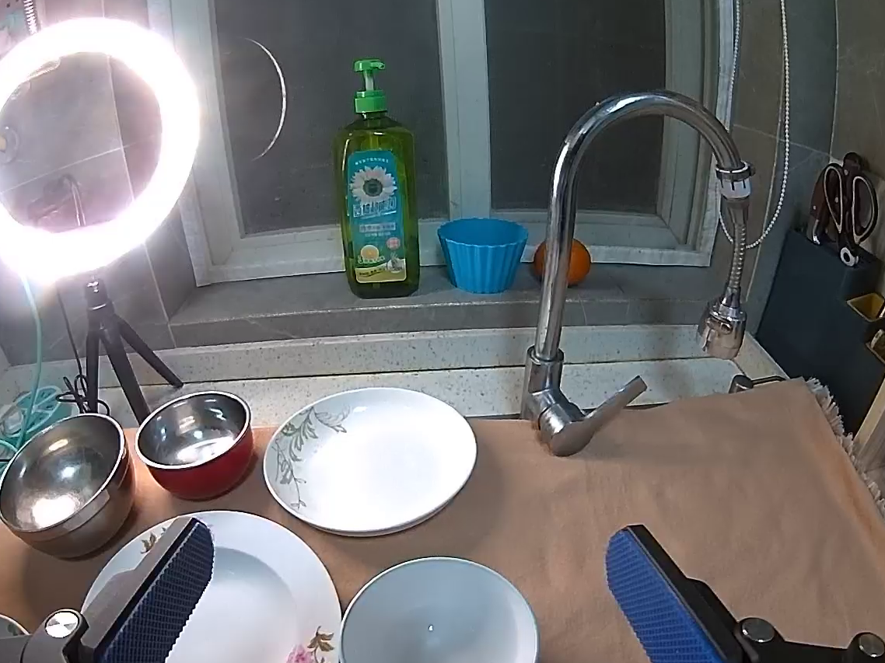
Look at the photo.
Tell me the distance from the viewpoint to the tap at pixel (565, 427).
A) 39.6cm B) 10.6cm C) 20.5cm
A
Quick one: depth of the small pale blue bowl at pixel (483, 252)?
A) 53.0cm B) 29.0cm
A
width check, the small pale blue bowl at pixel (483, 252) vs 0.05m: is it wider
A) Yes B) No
A
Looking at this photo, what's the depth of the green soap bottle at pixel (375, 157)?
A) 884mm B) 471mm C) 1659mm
B
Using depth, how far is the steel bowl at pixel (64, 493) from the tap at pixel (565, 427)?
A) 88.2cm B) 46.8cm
B
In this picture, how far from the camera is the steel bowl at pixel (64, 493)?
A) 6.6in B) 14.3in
B
